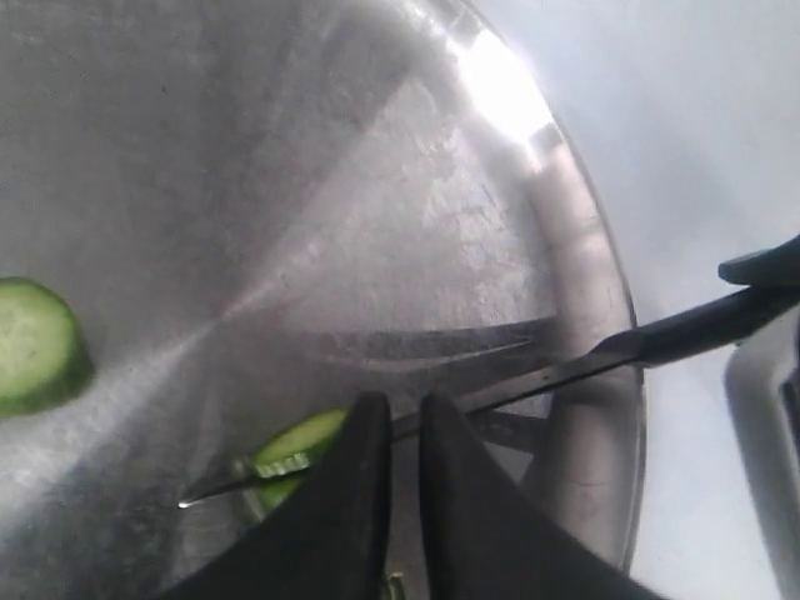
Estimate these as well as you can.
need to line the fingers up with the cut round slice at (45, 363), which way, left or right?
left
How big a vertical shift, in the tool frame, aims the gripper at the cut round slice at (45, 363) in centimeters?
1.1 cm up
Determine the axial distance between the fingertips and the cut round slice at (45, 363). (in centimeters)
about 1.1 cm
